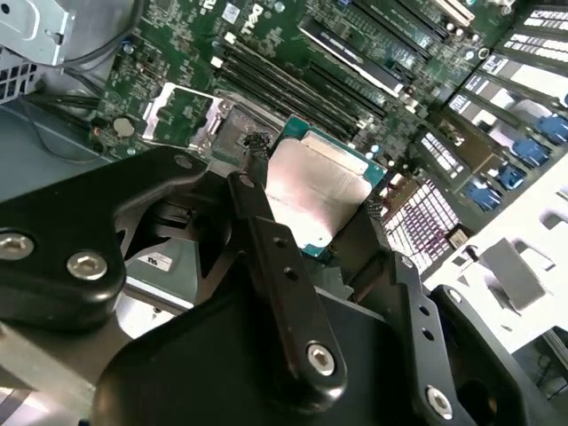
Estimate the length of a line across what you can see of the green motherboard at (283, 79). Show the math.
True span ≈ 33.5 cm
Edges: (109, 79), (465, 79)
Span in the image = 465 − 109 = 356 px
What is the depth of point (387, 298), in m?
0.102
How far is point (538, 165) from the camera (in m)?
0.229
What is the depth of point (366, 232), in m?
0.136
